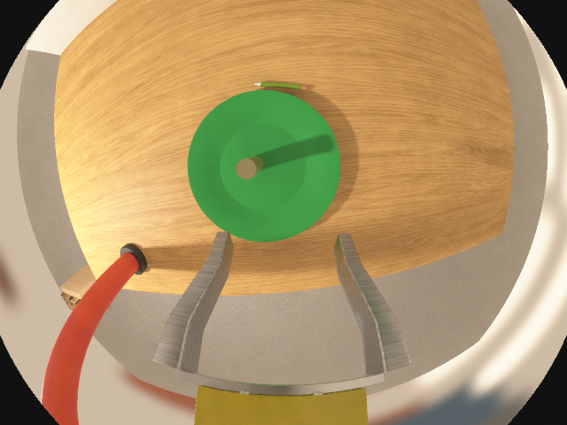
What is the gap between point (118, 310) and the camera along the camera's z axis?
4.952 feet

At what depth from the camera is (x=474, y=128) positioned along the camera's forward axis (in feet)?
0.927

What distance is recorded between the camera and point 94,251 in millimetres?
405

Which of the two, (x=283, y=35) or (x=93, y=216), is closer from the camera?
(x=283, y=35)

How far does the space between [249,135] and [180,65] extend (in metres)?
0.217

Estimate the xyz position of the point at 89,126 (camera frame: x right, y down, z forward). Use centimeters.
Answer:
(-51.4, -22.8, 28.1)

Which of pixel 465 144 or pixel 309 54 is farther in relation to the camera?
pixel 465 144

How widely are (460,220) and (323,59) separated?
1.688 ft

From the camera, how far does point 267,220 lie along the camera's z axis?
13.93 inches

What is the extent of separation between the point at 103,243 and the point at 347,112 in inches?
28.23

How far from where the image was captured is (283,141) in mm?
312

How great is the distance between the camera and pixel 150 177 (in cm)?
33.4

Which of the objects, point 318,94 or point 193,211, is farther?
point 193,211

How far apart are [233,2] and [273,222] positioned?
47.7 cm

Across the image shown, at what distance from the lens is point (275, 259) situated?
394mm

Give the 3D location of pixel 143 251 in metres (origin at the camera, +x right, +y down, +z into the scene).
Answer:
(-0.357, 0.098, 0.394)

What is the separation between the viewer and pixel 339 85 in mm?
280
